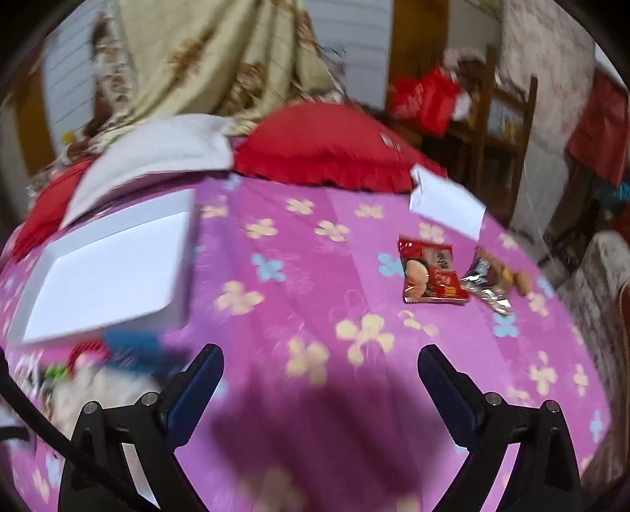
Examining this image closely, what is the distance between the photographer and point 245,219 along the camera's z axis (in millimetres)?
294

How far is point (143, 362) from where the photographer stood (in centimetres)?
13.1

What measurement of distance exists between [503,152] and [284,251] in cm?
118.6

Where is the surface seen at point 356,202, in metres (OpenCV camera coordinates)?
(0.056, -0.110, 0.331)

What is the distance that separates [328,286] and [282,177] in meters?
0.23

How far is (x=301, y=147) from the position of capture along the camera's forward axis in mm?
358

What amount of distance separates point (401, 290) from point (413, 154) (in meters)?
0.29

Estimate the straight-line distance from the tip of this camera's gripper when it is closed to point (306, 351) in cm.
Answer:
5.7

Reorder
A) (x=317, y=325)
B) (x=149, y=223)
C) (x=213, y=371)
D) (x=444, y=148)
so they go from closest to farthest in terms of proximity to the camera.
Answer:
(x=213, y=371), (x=317, y=325), (x=149, y=223), (x=444, y=148)

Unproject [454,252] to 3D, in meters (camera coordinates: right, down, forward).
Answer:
(0.171, -0.034, 0.268)

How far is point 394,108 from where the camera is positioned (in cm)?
92.6

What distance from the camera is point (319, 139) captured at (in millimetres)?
351

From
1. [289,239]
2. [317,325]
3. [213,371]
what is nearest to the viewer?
[213,371]

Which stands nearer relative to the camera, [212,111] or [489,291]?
[489,291]

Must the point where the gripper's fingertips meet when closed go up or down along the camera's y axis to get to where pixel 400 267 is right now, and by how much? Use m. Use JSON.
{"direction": "up", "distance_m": 0.050}

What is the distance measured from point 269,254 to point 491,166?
3.829 ft

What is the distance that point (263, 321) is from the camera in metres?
0.20

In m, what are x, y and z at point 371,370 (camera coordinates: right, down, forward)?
(0.041, 0.069, 0.173)

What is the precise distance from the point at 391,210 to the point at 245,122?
0.76 meters

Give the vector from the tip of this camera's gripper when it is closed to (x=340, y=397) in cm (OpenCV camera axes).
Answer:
(1.6, 4.8, 3.0)

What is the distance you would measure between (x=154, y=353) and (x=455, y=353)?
237 millimetres

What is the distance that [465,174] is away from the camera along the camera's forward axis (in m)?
0.81

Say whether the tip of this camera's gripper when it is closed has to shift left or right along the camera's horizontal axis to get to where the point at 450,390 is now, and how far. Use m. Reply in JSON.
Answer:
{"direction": "right", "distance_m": 0.048}

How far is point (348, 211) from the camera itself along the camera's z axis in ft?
1.03

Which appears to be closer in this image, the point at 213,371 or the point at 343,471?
the point at 213,371

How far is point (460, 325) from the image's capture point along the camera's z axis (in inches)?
7.82

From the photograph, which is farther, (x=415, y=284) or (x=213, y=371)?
(x=415, y=284)
